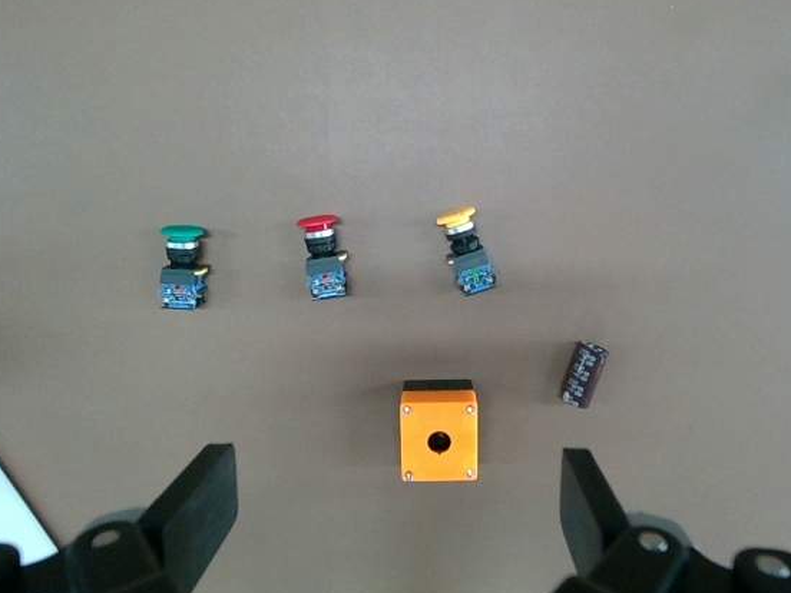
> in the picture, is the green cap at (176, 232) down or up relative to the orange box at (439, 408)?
up
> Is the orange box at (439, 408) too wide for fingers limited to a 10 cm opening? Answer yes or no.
no
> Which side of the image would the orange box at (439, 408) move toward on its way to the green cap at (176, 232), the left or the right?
left
